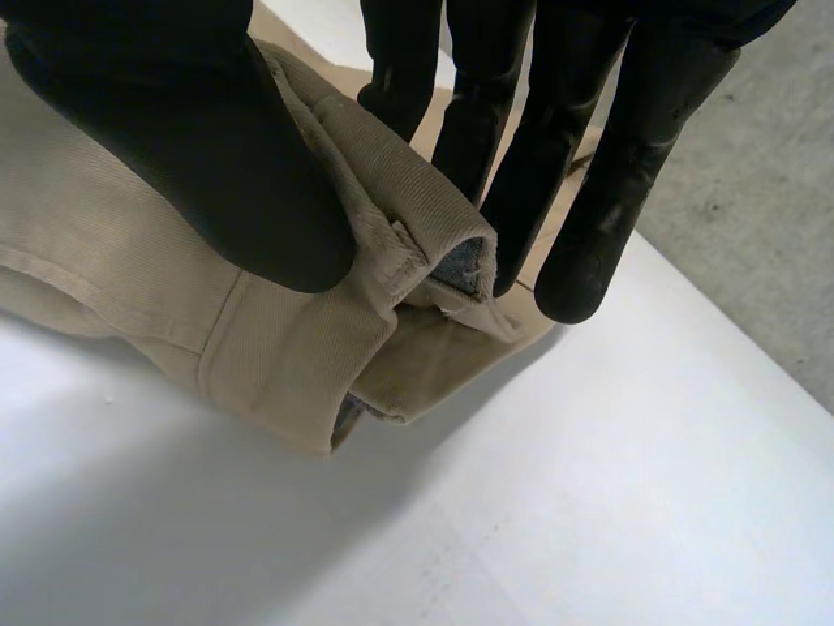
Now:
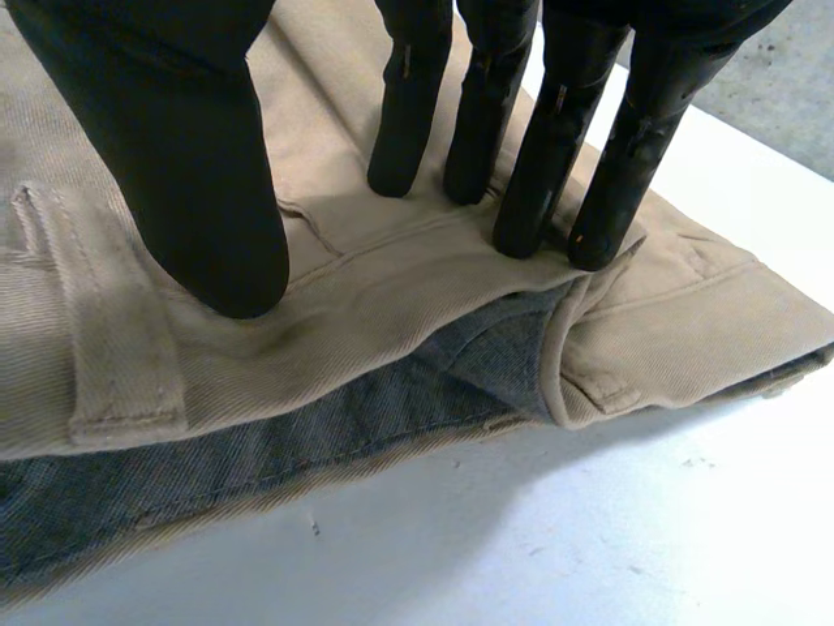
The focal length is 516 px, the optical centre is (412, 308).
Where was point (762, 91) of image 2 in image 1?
[703, 242]
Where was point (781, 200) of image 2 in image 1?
[700, 348]
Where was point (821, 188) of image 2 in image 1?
[736, 341]
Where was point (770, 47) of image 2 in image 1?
[715, 207]
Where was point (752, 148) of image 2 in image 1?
[686, 291]
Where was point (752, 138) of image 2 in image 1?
[688, 281]
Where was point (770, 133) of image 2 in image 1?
[704, 280]
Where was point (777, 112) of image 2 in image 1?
[712, 264]
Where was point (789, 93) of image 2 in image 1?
[724, 250]
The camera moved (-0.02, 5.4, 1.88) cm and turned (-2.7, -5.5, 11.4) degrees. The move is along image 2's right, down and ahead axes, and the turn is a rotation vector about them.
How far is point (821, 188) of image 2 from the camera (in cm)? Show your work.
Same point in image 1: (736, 341)
Lens distortion: small
Corrected for the turn = (736, 341) rotated by (2.7, 5.5, -11.4) degrees = (808, 244)
Parallax in y = 244 - 188 = 56 px
Pixels from centre = 244 - 308 = -64 px
Depth = (focal length · move down - pixels from centre · move ahead) / parallax = (516 · 5.4 - (-64) · 1.88) / 56 = (2786.4 - (-120.32)) / 56 = 2906.72 / 56 = 51.9 cm
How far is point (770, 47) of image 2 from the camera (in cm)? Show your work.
Same point in image 1: (715, 207)
Lens distortion: small
Corrected for the turn = (715, 207) rotated by (2.7, 5.5, -11.4) degrees = (759, 107)
Parallax in y = 107 - 47 = 60 px
Pixels from centre = 107 - 308 = -201 px
Depth = (focal length · move down - pixels from centre · move ahead) / parallax = (516 · 5.4 - (-201) · 1.88) / 60 = (2786.4 - (-377.88)) / 60 = 3164.28 / 60 = 52.7 cm
